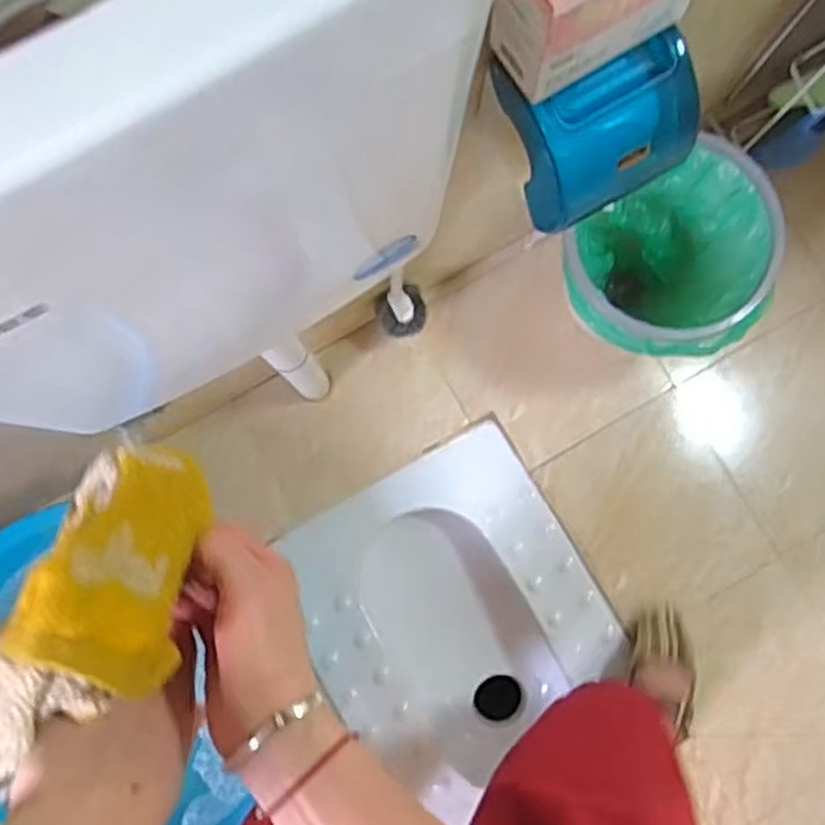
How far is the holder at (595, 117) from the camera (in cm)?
65.2
